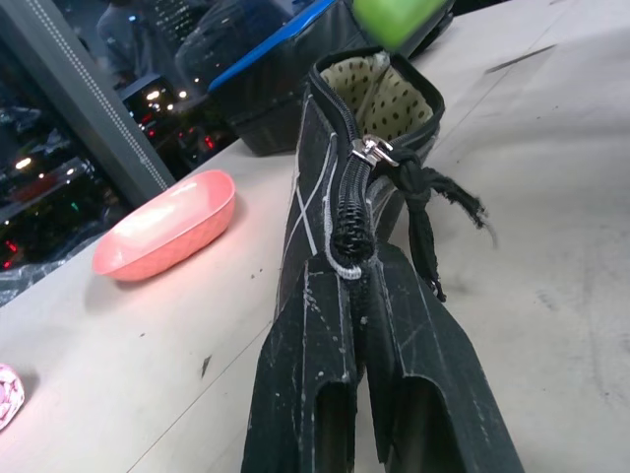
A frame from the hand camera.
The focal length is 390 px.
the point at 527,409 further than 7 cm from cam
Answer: Yes
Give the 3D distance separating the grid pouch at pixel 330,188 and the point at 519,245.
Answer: 12.6 cm
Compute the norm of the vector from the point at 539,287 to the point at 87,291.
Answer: Just about 40.9 cm.
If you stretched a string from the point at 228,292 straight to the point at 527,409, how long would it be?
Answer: Somewhere around 20.3 cm.
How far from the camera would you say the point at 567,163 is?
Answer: About 22.6 cm.
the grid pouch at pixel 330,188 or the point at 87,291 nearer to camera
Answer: Closer: the grid pouch at pixel 330,188
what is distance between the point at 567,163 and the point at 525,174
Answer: Close to 2.3 cm.
